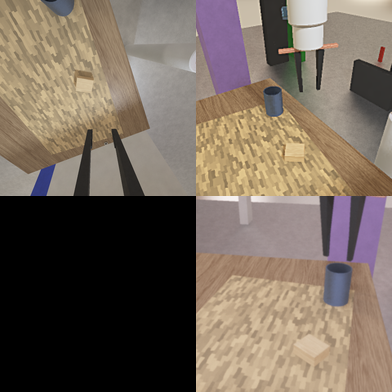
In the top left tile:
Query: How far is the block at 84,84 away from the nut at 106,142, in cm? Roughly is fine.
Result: roughly 30 cm
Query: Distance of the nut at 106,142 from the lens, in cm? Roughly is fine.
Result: roughly 49 cm
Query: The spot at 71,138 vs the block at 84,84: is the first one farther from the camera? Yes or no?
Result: yes
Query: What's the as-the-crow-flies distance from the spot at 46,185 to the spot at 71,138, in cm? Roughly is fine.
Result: roughly 140 cm
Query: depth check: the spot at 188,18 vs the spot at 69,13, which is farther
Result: the spot at 188,18
